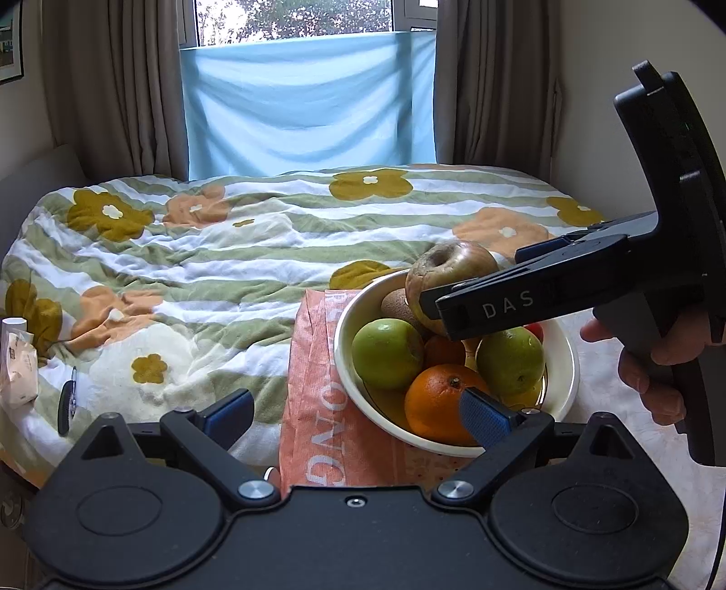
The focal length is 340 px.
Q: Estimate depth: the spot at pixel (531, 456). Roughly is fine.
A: approx. 8 centimeters
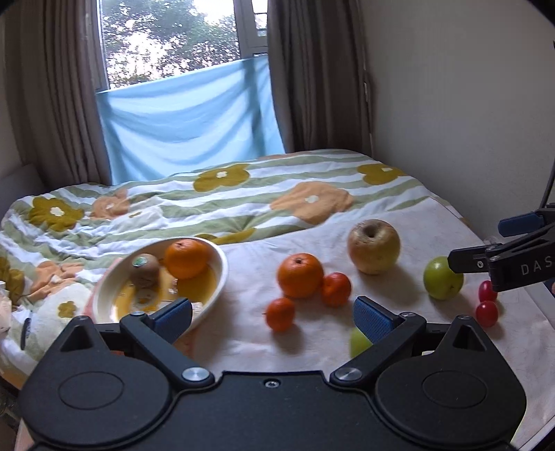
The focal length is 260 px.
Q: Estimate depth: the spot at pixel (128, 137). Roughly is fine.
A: approx. 137 centimeters
